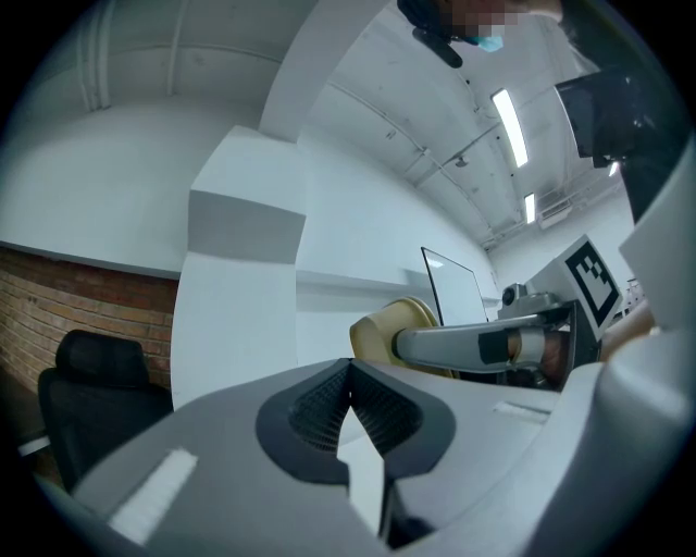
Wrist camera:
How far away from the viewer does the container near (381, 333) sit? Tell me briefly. Roughly 131 mm.
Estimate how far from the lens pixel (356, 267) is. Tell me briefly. Roughly 868 mm from the viewpoint.
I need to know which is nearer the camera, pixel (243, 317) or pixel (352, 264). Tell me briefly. Pixel (243, 317) is closer.
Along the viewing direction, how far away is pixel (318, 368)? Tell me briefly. Roughly 93 mm from the viewpoint.
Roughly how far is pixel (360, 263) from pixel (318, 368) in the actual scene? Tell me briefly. Estimated: 818 mm.
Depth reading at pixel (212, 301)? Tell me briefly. The depth is 438 mm.
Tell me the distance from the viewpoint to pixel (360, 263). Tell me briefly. 895 mm or so.
